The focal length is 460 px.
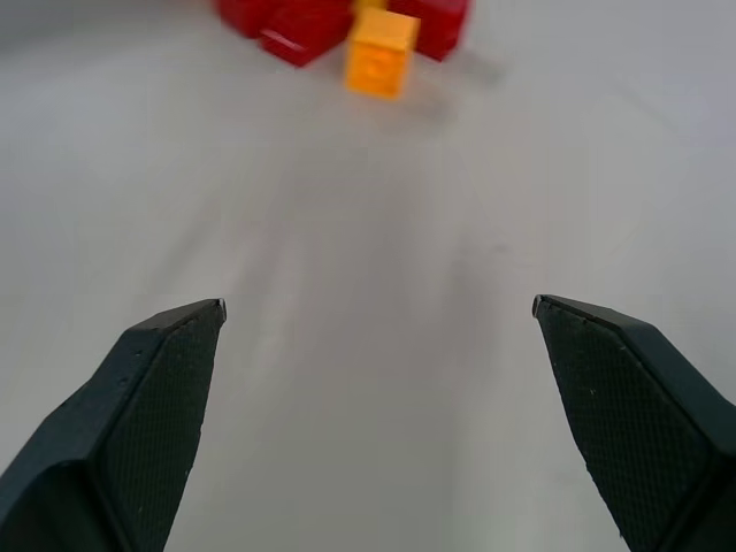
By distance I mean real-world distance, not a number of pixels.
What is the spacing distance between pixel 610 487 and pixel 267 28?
0.271 meters

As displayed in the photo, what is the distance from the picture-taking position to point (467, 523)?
0.385ft

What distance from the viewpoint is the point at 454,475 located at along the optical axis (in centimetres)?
12.5

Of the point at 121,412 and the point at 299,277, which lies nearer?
the point at 121,412

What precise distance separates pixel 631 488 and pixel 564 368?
26 millimetres

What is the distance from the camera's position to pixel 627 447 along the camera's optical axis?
7.0 centimetres

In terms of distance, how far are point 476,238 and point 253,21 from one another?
7.11 inches

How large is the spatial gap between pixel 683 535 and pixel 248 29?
0.288 m

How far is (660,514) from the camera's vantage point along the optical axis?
63mm

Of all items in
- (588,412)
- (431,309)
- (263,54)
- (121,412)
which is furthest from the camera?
(263,54)

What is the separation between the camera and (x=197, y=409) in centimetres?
8.5

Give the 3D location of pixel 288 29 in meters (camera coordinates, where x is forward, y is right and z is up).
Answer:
(0.251, -0.041, 0.136)

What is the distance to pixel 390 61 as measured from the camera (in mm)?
239

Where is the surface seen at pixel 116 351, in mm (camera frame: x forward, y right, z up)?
(70, -38, -12)

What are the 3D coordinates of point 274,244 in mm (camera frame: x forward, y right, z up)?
(185, -35, 12)

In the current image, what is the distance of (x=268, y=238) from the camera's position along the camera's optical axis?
0.610 feet

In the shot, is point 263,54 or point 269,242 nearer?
point 269,242

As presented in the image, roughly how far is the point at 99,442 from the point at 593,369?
3.06 inches

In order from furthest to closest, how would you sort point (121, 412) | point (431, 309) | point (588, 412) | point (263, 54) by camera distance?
point (263, 54)
point (431, 309)
point (588, 412)
point (121, 412)

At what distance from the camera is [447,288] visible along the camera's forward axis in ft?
0.593

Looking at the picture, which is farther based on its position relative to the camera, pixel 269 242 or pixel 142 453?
pixel 269 242

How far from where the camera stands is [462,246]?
0.196 m
